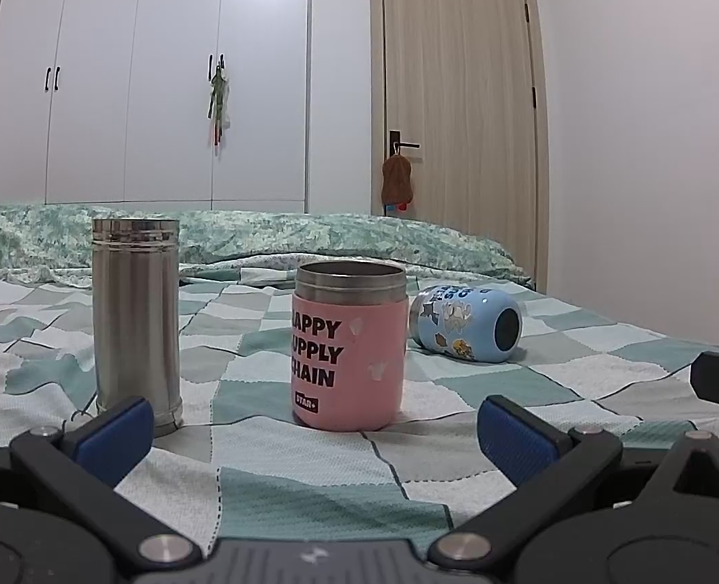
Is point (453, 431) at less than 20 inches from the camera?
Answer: yep
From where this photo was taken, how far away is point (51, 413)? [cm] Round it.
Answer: 30 centimeters
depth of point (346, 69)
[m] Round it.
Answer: 2.26 meters
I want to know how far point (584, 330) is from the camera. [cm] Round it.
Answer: 60 centimeters
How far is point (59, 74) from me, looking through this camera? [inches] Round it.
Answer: 80 inches
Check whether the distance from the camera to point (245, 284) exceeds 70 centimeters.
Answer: yep
